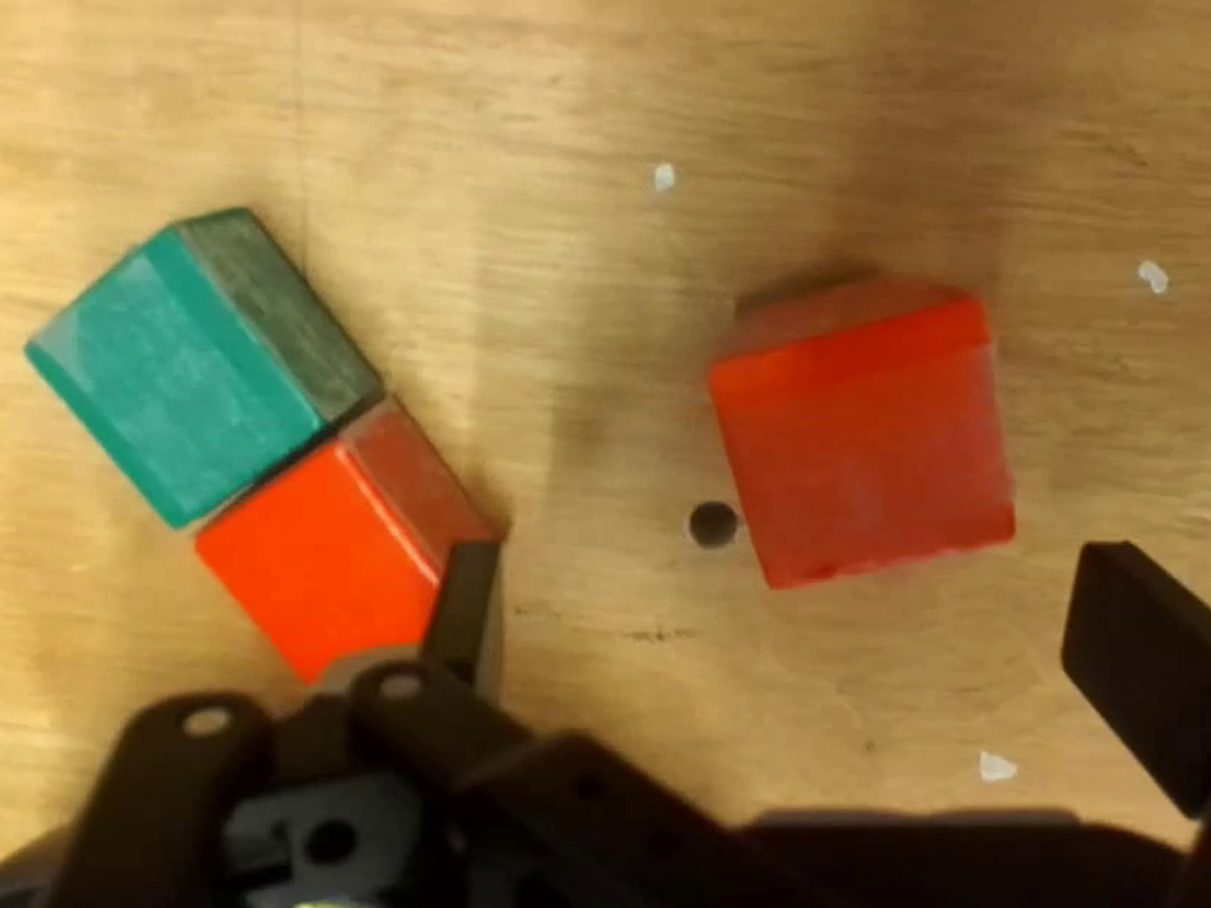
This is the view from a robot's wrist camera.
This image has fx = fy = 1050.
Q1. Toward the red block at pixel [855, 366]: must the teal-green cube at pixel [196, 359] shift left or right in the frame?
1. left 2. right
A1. 2.

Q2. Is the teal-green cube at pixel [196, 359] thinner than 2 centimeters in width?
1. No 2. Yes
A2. 1.

